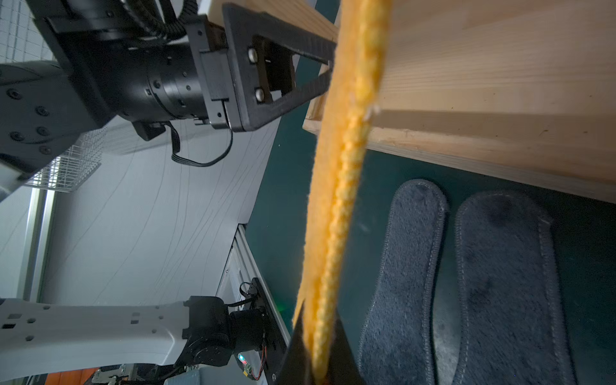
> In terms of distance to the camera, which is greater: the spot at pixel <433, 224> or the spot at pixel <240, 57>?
The spot at pixel <433, 224>.
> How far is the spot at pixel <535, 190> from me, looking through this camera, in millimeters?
160mm.
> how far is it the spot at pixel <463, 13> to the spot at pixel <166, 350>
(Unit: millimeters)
534mm.
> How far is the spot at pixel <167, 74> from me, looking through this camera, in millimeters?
159mm.
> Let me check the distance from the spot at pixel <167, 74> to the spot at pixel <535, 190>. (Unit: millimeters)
284mm.
